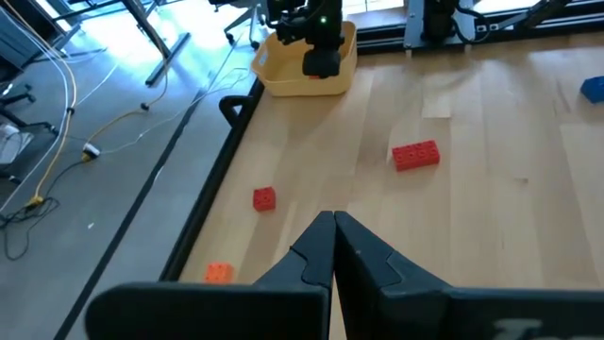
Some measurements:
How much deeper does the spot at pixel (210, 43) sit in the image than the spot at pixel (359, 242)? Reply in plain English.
The spot at pixel (210, 43) is more remote from the camera than the spot at pixel (359, 242) by 3.010m.
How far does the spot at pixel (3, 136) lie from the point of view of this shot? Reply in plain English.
The camera is separated from the spot at pixel (3, 136) by 2.759m.
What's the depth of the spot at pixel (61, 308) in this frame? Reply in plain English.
Measured from the camera, the spot at pixel (61, 308) is 1.635m away.
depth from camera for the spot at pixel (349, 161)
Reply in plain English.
From where the picture was taken, the spot at pixel (349, 161) is about 0.514m away.
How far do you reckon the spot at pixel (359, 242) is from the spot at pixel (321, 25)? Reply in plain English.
Taking depth into account, the spot at pixel (359, 242) and the spot at pixel (321, 25) are 0.508m apart.
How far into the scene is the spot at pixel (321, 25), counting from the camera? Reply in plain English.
The depth of the spot at pixel (321, 25) is 0.513m.
